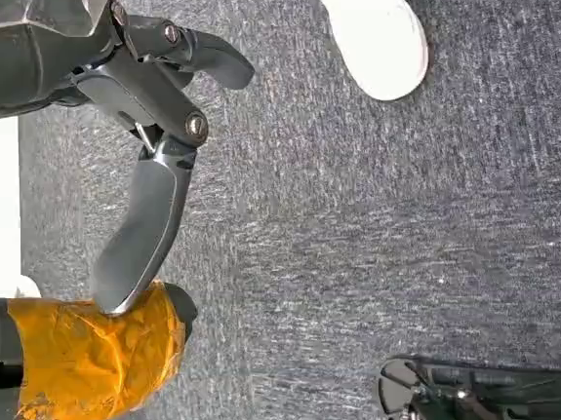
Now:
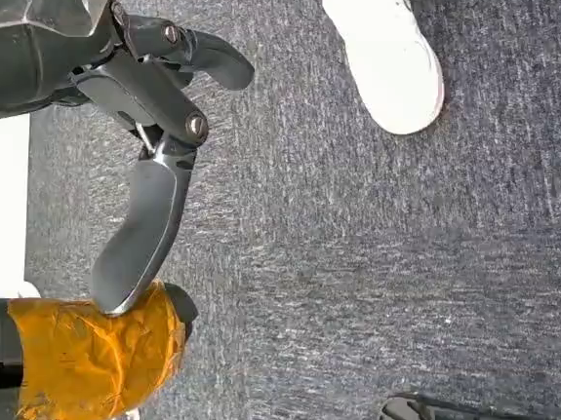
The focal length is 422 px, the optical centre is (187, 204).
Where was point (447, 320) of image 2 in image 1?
[440, 280]
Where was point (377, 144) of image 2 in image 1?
[364, 112]
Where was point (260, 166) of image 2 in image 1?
[251, 142]
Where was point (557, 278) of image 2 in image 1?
[544, 230]
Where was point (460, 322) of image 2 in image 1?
[453, 280]
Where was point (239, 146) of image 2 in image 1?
[228, 125]
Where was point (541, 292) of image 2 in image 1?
[530, 245]
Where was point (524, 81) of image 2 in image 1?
[506, 39]
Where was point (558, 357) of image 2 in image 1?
[548, 307]
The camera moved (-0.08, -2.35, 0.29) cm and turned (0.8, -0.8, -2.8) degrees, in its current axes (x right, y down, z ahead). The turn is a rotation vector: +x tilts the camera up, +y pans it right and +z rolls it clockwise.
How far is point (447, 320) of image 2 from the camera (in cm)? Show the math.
Same point in image 1: (440, 280)
Lens distortion: small
Without the rotation = (440, 280) rotated by (-0.8, 0.8, 2.8) degrees = (445, 299)
Parallax in y = 299 - 320 = -21 px
Pixels from centre = 299 - 204 = 95 px
Depth = (focal length * move down - pixels from centre * move ahead) / parallax = (422 * (-2.35) - 95 * 0.29) / (-21) = (-991.7 - 27.55) / (-21) = -1019.25 / (-21) = 48.5 cm
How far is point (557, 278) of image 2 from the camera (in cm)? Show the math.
Same point in image 1: (544, 230)
Lens distortion: too large to triangulate
Depth ~ 42.3 cm
